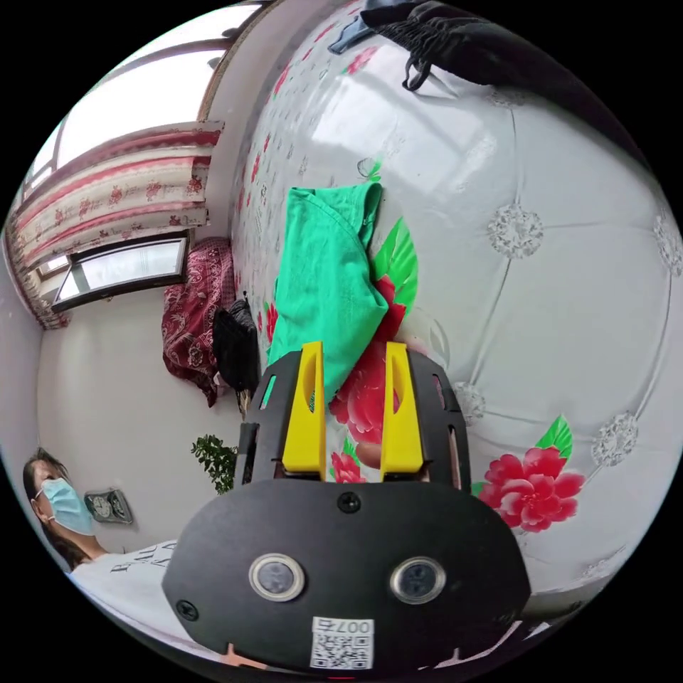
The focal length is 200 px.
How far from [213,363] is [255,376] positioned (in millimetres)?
645

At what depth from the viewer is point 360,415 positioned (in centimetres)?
25.7

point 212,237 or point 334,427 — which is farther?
point 212,237

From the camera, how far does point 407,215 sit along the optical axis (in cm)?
15.1

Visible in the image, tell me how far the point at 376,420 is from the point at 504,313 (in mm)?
179

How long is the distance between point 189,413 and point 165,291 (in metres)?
1.100

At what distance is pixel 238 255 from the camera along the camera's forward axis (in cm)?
114.2

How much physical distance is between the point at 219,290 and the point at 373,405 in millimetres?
1580

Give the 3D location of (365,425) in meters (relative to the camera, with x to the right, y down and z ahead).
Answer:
(0.031, 0.100, 0.251)

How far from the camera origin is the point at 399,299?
0.584ft

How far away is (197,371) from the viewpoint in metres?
1.469

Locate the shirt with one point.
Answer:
(324, 277)

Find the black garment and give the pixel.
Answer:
(462,43)

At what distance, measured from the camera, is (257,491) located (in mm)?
46

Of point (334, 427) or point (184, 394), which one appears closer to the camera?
point (334, 427)

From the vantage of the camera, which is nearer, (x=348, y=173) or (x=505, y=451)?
(x=505, y=451)

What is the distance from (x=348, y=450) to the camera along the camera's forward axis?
297 mm

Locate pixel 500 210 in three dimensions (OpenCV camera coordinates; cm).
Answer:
(10.5, -9.2, 8.8)

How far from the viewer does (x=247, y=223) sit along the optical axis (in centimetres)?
83.2
